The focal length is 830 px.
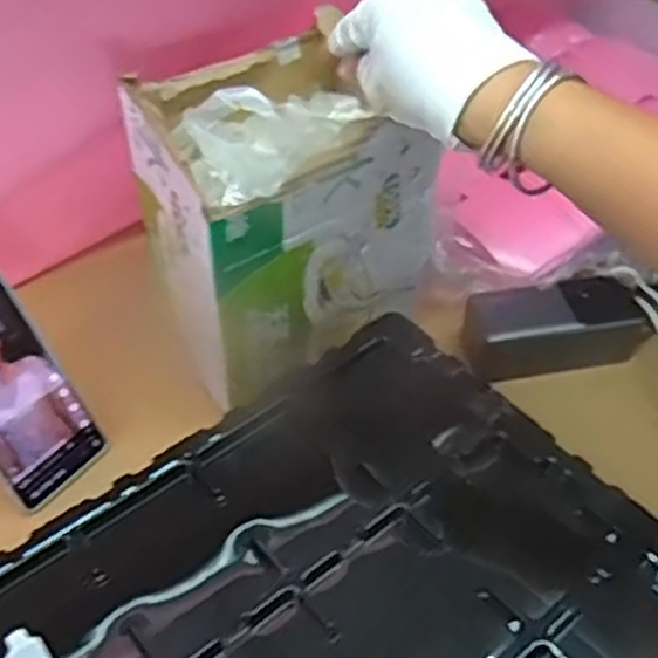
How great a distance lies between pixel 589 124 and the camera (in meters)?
0.408

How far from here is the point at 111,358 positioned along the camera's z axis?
0.769 meters

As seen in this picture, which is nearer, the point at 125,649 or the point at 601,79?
the point at 125,649

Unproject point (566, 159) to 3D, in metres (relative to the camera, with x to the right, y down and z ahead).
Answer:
(0.117, -0.084, 0.420)

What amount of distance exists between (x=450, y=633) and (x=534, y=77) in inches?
14.26

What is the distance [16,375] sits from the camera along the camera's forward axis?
566 mm

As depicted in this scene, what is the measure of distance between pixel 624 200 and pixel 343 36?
0.601 ft

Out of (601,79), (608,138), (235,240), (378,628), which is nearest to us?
(608,138)

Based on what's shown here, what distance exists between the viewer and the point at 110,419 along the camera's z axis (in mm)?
768

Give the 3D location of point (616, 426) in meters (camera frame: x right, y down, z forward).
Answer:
(0.219, 0.075, 0.651)

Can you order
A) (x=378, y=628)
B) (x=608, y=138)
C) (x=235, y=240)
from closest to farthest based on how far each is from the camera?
(x=608, y=138)
(x=235, y=240)
(x=378, y=628)

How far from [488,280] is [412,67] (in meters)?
0.263

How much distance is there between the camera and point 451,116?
17.05 inches

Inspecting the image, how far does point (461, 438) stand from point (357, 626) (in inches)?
5.77

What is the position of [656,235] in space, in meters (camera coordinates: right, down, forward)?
(0.159, -0.045, 0.415)

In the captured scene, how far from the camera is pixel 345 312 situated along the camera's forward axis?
0.625 metres

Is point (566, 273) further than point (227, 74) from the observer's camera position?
Yes

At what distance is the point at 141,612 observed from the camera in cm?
46.3

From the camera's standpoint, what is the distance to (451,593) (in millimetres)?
576

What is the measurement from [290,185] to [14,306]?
21.5cm

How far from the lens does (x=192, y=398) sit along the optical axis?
794 millimetres

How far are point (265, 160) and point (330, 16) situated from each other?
128 millimetres

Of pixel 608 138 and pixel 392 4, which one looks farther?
pixel 392 4
